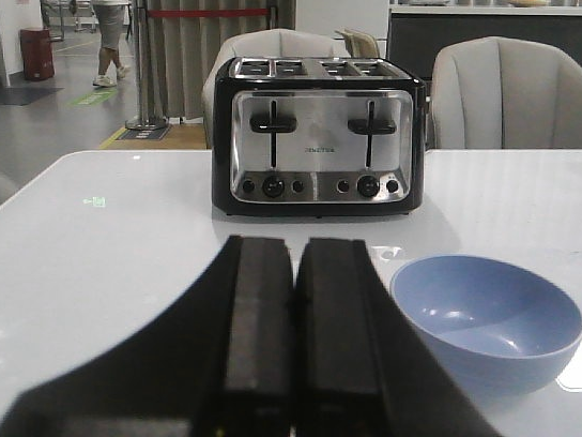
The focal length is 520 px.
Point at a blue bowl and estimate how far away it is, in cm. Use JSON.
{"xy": [500, 327], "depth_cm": 42.9}
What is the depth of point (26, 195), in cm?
71.8
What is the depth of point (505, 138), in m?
1.419
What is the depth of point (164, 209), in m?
0.679
